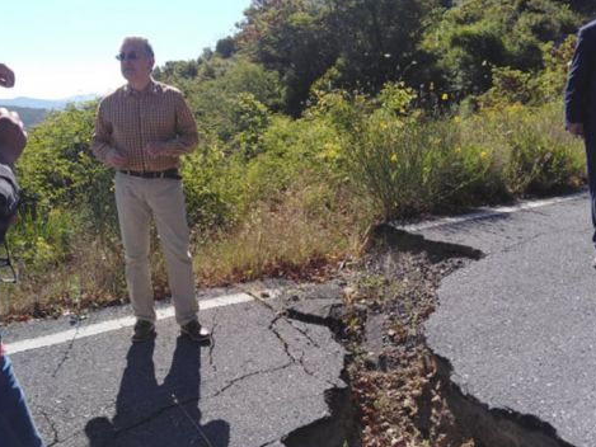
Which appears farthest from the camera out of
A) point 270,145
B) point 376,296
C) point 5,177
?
point 270,145

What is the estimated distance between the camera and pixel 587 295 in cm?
394

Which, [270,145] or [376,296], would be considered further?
[270,145]

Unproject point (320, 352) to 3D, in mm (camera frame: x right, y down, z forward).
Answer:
(134, 754, 3599)

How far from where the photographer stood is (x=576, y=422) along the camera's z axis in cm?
269

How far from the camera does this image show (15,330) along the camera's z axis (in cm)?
401

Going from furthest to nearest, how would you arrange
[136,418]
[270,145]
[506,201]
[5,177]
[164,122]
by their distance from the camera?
[270,145], [506,201], [164,122], [136,418], [5,177]

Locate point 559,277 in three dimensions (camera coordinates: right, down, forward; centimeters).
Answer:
(181, 37, 424)

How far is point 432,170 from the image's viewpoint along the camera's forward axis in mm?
5876

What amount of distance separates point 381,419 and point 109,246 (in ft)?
9.21

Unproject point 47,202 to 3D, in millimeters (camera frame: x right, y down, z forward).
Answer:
(-2862, -242, 6944)

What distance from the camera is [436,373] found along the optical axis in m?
3.42

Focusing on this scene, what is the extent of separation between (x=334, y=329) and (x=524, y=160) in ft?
12.0

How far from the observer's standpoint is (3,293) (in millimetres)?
4504

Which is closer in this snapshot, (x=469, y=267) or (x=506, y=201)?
(x=469, y=267)

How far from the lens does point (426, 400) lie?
339 cm

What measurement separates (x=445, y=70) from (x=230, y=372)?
29352 millimetres

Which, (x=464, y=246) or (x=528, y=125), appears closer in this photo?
(x=464, y=246)

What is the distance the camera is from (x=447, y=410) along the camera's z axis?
3.22m

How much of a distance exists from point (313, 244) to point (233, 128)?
15.2 metres

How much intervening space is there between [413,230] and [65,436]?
10.7 ft

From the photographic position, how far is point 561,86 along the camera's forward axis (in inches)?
436

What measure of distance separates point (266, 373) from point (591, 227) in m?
3.32
